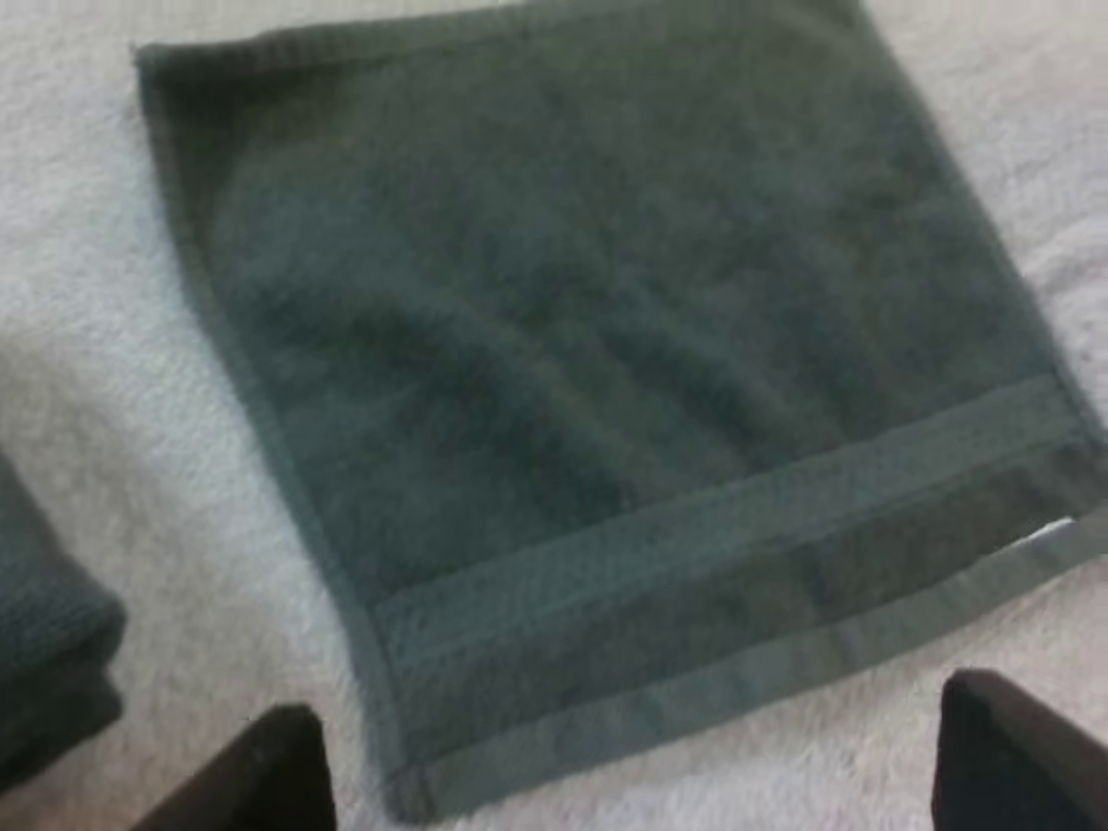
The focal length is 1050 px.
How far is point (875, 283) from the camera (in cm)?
36.7
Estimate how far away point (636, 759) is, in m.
0.301
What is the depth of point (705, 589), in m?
0.321
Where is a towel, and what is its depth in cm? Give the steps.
Pixel: (663, 402)
Edge pixels: (267, 451), (960, 178)
Span in the image = sqrt((960 - 267)^2 + (451 - 178)^2) = 745 px
Actual span ≈ 26.2 cm
Distance = focal length * actual span / span in the image = 1050 * 26.2 / 745 = 36.9 cm
